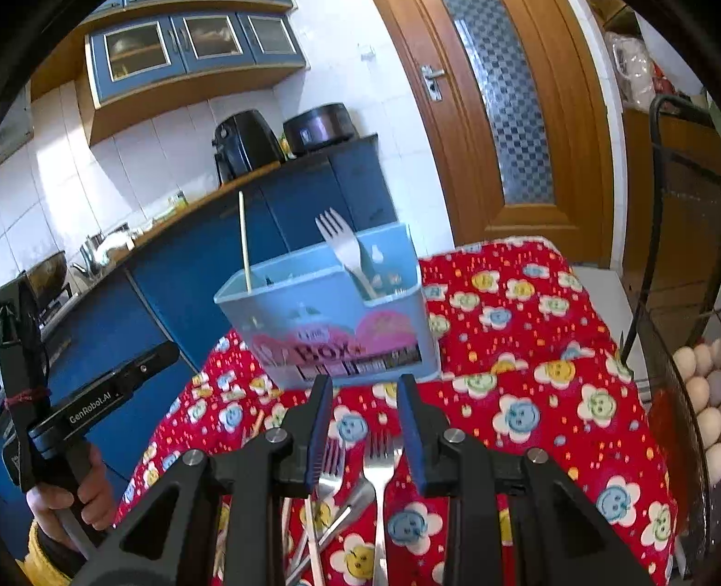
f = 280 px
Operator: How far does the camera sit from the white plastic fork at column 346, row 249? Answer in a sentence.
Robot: Looking through the camera, the white plastic fork at column 346, row 249 is about 255 mm away.
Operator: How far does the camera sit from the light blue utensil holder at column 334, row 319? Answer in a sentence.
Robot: Looking through the camera, the light blue utensil holder at column 334, row 319 is about 228 mm away.
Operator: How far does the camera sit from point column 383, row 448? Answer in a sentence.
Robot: Looking through the camera, point column 383, row 448 is about 206 mm away.
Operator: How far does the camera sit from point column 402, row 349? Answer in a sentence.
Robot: Looking through the camera, point column 402, row 349 is about 244 mm away.
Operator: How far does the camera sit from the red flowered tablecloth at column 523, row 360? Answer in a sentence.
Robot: Looking through the camera, the red flowered tablecloth at column 523, row 360 is about 230 mm away.
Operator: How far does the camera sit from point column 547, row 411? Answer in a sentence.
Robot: Looking through the camera, point column 547, row 411 is about 171 mm away.
